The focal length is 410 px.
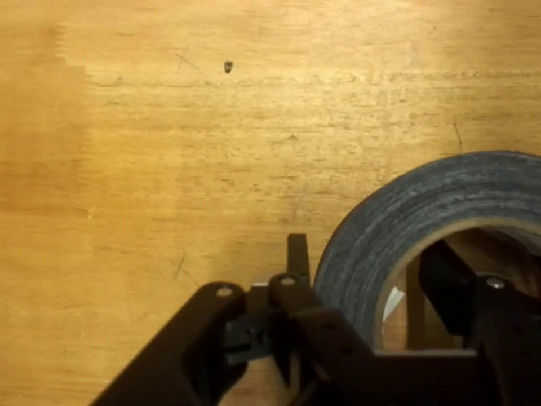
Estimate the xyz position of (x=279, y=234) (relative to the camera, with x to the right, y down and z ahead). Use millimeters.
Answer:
(4, 15, 197)

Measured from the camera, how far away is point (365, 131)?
19.3 cm

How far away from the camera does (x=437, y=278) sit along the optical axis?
0.14m

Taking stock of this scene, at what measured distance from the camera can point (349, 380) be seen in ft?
0.25

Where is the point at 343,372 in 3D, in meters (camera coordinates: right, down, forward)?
(0.014, 0.033, 0.080)

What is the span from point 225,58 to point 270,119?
1.48 inches

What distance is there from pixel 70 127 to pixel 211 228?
0.09 metres

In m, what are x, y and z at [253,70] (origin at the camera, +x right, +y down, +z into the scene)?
(-0.008, -0.064, 0.202)

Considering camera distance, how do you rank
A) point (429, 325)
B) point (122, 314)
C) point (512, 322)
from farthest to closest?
1. point (122, 314)
2. point (429, 325)
3. point (512, 322)

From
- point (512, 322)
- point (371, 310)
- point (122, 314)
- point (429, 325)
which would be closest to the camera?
point (512, 322)

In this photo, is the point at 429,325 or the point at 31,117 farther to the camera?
the point at 31,117

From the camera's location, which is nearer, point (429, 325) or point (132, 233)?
point (429, 325)

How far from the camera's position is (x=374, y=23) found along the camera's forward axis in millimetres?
195

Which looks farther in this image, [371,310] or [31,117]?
[31,117]

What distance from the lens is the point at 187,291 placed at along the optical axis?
20.2 cm

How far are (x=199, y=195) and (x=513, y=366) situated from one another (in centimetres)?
15.3

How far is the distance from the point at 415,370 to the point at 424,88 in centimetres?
14.1

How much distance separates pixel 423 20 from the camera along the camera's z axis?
0.19 m

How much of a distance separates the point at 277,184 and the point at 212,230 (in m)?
0.04

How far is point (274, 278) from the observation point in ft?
0.41

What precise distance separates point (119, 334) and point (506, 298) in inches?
6.78

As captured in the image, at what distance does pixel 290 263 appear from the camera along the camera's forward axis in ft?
0.45

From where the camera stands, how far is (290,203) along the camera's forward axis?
7.75 inches
